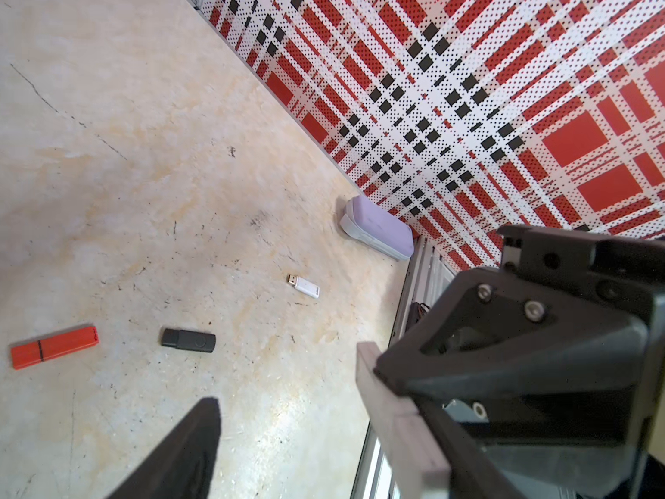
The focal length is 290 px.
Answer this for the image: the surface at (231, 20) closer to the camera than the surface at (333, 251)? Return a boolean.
false
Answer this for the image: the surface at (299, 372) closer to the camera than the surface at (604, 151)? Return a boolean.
true
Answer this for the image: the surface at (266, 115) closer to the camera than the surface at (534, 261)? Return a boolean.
false
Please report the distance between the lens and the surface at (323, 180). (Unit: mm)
It's about 590 millimetres away.
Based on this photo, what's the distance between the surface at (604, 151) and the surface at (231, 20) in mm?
I'd say 770 millimetres.
